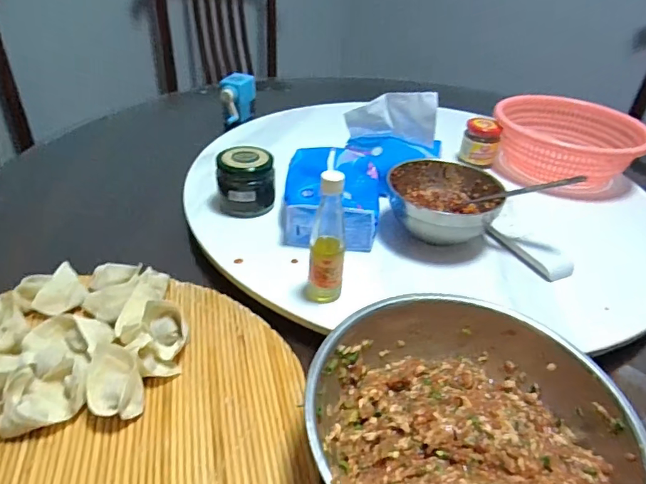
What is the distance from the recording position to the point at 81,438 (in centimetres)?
35.7

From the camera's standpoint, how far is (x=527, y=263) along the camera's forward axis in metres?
0.545

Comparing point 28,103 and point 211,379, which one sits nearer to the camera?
point 211,379

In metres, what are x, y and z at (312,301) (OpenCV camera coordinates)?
(-0.011, 0.062, 0.488)

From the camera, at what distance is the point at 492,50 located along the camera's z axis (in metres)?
1.666

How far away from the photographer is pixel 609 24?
4.417ft

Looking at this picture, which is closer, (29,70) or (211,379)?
(211,379)

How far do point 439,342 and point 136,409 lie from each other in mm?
261

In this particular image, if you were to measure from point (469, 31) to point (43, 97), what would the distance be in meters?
1.408

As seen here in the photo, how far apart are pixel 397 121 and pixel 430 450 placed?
424 millimetres

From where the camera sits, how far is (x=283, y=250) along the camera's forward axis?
54.3 centimetres

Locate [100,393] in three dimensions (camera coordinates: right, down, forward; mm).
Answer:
(-171, 116, 363)

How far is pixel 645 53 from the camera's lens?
50.60 inches

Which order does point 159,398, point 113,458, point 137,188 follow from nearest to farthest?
point 113,458
point 159,398
point 137,188

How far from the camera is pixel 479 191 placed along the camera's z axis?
0.590 meters

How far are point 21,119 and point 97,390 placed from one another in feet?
4.369

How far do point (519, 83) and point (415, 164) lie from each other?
1.301 m

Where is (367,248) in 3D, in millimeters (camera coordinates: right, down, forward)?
(52, 8, 545)

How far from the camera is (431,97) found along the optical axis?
0.608 metres

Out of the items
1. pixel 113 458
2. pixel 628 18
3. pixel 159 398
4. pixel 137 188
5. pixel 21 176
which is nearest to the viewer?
pixel 113 458

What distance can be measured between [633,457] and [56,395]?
0.424m

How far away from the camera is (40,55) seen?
4.438 feet

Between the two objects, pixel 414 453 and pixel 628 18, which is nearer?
pixel 414 453
